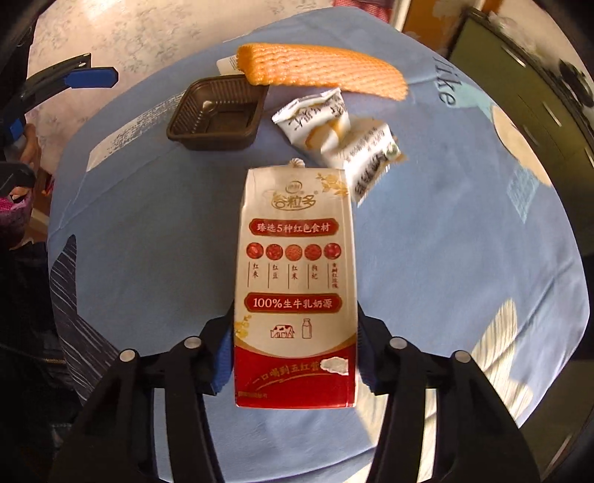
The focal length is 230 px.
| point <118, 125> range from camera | 17.4 cm |
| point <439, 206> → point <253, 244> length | 13.3 cm |
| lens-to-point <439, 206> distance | 14.0 cm |
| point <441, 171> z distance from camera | 14.8 cm |
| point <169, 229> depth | 13.8 cm |
